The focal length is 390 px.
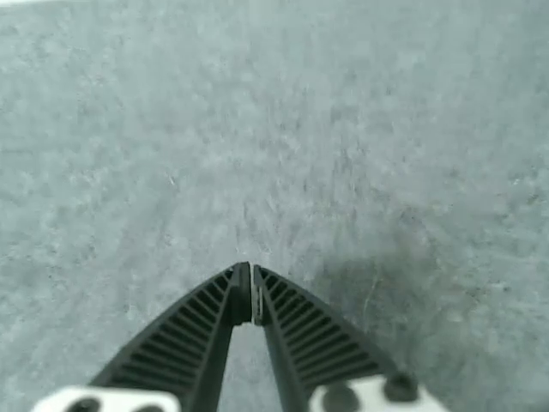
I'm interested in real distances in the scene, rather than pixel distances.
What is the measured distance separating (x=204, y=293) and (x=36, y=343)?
16.6cm

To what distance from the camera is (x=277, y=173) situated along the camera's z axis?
0.274m

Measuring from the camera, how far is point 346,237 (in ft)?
0.797

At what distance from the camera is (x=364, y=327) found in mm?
213

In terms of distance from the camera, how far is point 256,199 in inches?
10.36

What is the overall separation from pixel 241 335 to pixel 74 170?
17.9 centimetres

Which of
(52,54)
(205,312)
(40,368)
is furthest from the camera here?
(52,54)

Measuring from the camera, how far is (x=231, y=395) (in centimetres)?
20.0

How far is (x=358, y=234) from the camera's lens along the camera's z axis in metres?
0.243

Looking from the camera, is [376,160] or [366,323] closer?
[366,323]

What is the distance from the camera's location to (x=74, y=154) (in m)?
0.297

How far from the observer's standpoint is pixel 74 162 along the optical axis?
0.961 feet

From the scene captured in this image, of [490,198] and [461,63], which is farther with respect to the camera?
[461,63]

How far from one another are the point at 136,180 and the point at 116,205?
2.3cm

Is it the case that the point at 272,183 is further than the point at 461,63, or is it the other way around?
the point at 461,63

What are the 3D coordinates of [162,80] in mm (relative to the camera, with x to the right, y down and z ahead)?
(-96, -110, 336)

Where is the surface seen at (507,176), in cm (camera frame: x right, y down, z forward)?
(15.6, -2.0, 25.8)

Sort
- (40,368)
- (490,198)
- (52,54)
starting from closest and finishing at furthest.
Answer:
(40,368), (490,198), (52,54)

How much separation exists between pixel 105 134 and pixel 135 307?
0.149 metres

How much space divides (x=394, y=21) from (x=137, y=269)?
31.0 cm

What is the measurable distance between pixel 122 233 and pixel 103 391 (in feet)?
0.643

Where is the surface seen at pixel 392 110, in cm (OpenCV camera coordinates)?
(9.2, -7.4, 29.8)

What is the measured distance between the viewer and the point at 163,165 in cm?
28.5
